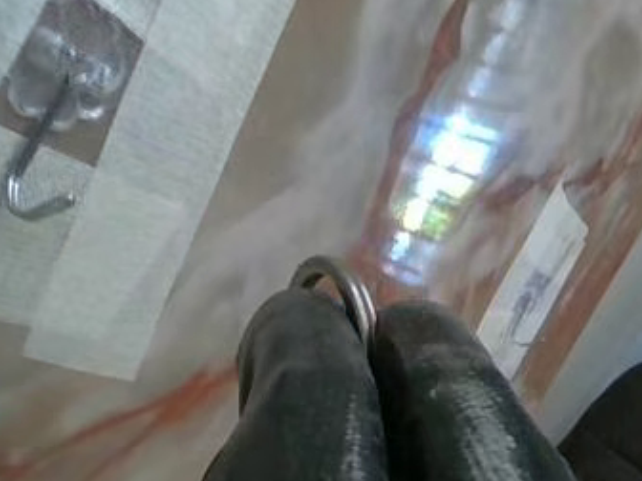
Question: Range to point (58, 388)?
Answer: 16.1 centimeters.

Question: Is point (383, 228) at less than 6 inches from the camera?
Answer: Nope

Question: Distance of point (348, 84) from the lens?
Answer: Roughly 19.6 centimeters.

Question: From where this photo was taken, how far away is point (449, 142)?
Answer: Close to 25.4 centimeters.

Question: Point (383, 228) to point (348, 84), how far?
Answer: I get 6.1 centimeters.

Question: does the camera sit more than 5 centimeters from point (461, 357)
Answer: Yep

